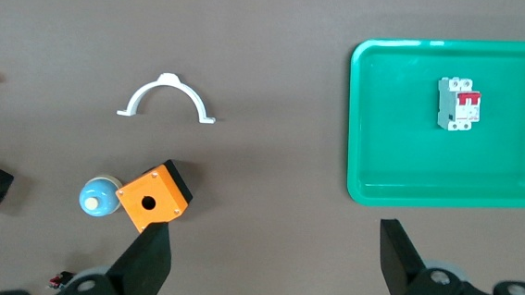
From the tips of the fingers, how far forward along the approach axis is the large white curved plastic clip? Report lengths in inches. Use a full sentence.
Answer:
To be level with the large white curved plastic clip, the gripper must still advance 15.9 in.
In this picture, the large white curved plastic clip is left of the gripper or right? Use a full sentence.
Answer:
To line up with the large white curved plastic clip, the gripper must shift left.
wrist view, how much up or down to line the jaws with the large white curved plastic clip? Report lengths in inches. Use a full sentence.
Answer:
From the hand camera's perspective, the large white curved plastic clip is offset from the gripper centerline by 1.5 in up.
